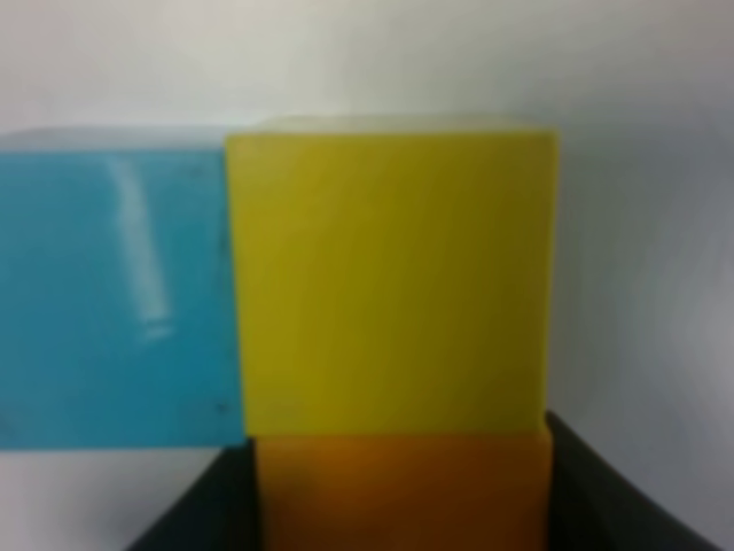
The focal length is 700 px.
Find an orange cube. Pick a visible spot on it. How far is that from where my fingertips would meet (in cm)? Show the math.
Where the fingertips would meet: at (383, 450), depth ≈ 12.0 cm
Orange cube: at (400, 493), depth ≈ 10.2 cm
Ahead = object depth − fingertip depth = 10.2 − 12.0 = -1.8 cm
Right of the fingertips ≈ 0.2 cm
Down from the fingertips ≈ 0.2 cm
Distance = √(ahead² + right² + down²) = √((-1.8)² + 0.2² + 0.2²) = 1.8 cm
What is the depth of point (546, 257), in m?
0.092
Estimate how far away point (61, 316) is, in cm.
9.5
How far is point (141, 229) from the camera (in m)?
0.092
